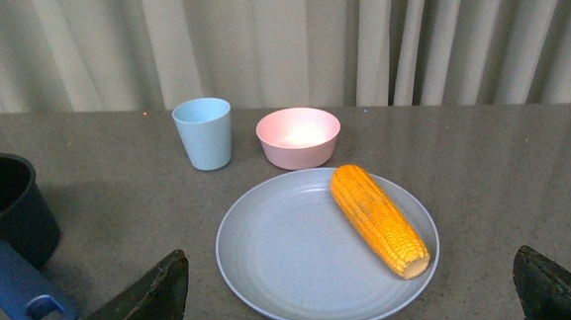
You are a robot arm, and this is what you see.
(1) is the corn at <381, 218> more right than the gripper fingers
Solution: yes
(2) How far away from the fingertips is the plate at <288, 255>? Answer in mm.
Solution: Roughly 320 mm.
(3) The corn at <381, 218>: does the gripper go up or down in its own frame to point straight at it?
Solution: Down.
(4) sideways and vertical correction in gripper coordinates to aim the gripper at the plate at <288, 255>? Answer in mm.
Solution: 38 mm to the left and 213 mm down.
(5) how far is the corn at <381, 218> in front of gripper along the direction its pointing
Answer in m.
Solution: Roughly 0.241 m.
